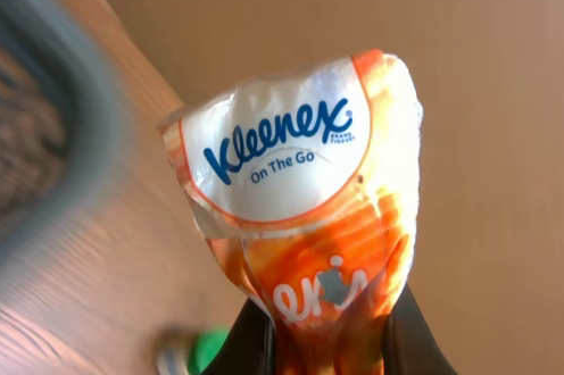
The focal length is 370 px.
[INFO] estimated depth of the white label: 72 mm.
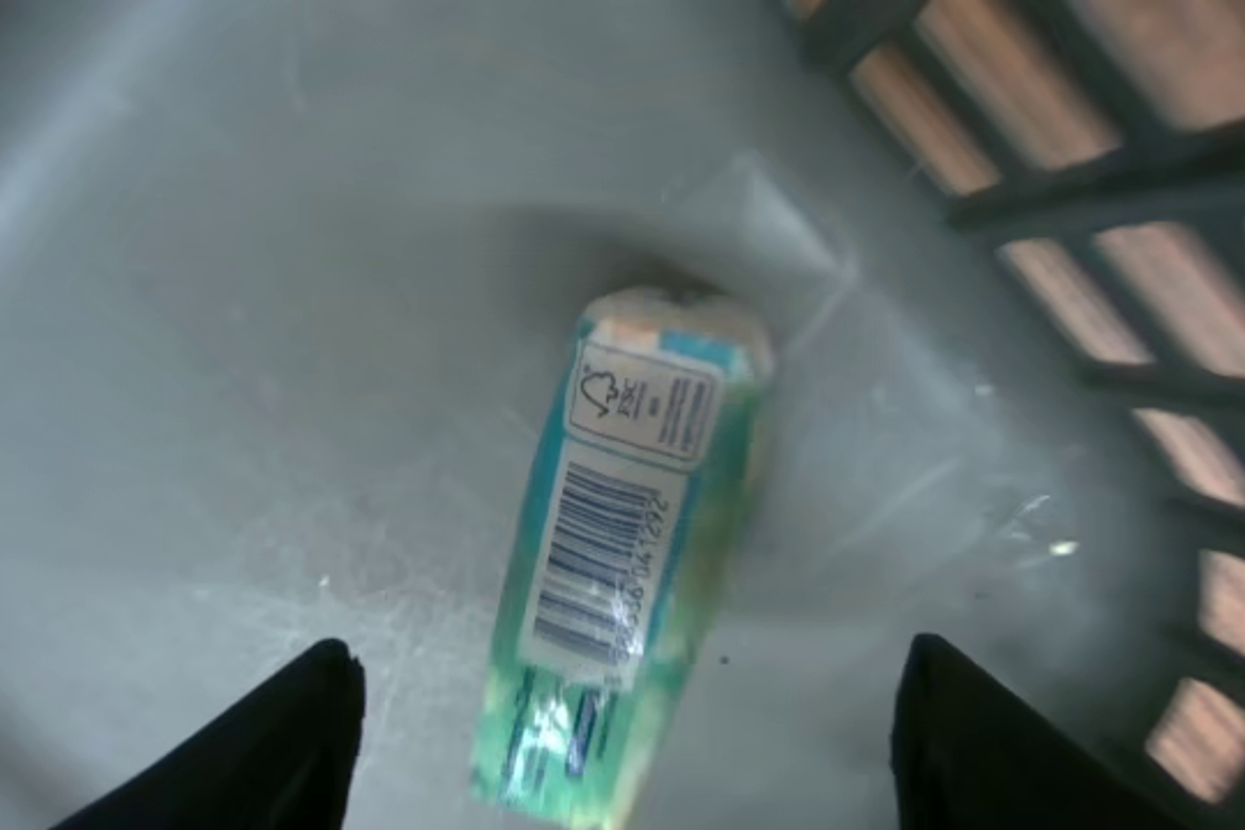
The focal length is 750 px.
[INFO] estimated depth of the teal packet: 97 mm.
